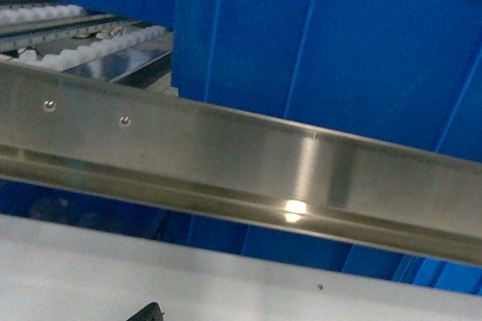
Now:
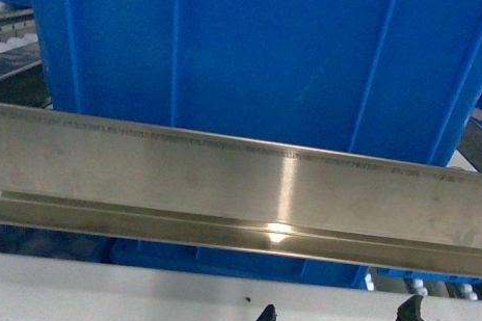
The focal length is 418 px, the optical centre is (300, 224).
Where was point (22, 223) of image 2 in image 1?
[141, 201]
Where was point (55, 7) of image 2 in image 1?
[203, 15]
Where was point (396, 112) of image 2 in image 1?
[480, 122]
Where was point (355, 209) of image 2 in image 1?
[437, 205]
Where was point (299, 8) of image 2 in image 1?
[411, 27]
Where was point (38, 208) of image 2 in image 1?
[157, 187]
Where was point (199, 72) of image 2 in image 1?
[316, 76]
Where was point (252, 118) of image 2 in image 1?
[353, 120]
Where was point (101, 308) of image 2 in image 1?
[191, 284]
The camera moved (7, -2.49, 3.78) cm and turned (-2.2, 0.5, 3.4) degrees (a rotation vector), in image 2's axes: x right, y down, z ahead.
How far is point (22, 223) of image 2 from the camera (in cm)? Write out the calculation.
Match in image 1: (141, 201)
Lens distortion: small
Without the rotation = (141, 201) rotated by (2.2, -0.5, -3.4) degrees = (135, 194)
Shift in x = 135 - 22 = 113 px
Pixels from centre = 135 - 300 = -165 px
Depth = (focal length * move right - pixels from centre * move ahead) / shift = (418 * 7 - (-165) * 3.78) / 113 = (2926 - (-623.7)) / 113 = 3549.7 / 113 = 31.4 cm
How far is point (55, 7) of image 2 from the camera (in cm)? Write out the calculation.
Match in image 1: (203, 15)
Lens distortion: small
Without the rotation = (203, 15) rotated by (2.2, -0.5, -3.4) degrees = (184, 0)
Shift in x = 184 - 55 = 129 px
Pixels from centre = 184 - 300 = -116 px
Depth = (focal length * move right - pixels from centre * move ahead) / shift = (418 * 7 - (-116) * 3.78) / 129 = (2926 - (-438.48)) / 129 = 3364.48 / 129 = 26.1 cm
